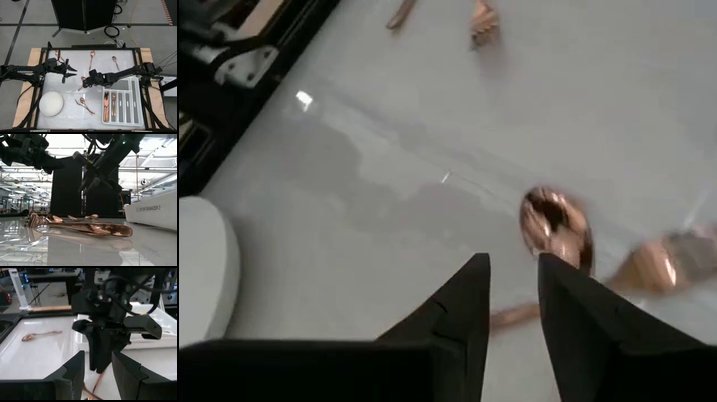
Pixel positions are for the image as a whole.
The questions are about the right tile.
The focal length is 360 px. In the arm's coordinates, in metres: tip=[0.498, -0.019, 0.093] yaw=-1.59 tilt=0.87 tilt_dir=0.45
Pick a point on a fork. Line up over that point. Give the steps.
Fork: at (704, 251)
Where the gripper would land: (586, 299)
Gap right in the image ≈ 0.056 m
Gap up in the image ≈ 0.016 m
Image right, in the arm's axes = (cos(yaw), sin(yaw)) = (cos(-1.59), sin(-1.59)) = (-0.019, -1.000)
Image up, in the arm's axes = (-sin(yaw), cos(yaw)) = (1.000, -0.019)
Move = gap right × image right + gap up × image up = 0.056 × (-0.019, -1.000) + 0.016 × (1.000, -0.019) = (0.015, -0.056) m
New position = tip + move = (0.498, -0.019) + (0.015, -0.056) = (0.513, -0.075) m
Distance to move = √(0.015² + (-0.056)²) = 0.058 m
Lined up already (within 0.02 m)? 0.058 ≥ 0.02, so no
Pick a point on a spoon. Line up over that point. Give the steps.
Spoon: at (556, 226)
Where the gripper would land: (586, 299)
Gap right in the image ≈ -0.009 m
Gap up in the image ≈ 0.036 m
Image right, in the arm's axes = (cos(yaw), sin(yaw)) = (cos(-1.59), sin(-1.59)) = (-0.019, -1.000)
Image up, in the arm's axes = (-sin(yaw), cos(yaw)) = (1.000, -0.019)
Move = gap right × image right + gap up × image up = -0.009 × (-0.019, -1.000) + 0.036 × (1.000, -0.019) = (0.036, 0.008) m
New position = tip + move = (0.498, -0.019) + (0.036, 0.008) = (0.534, -0.011) m
Distance to move = √(0.036² + 0.008²) = 0.037 m
Lined up already (within 0.02 m)? 0.037 ≥ 0.02, so no
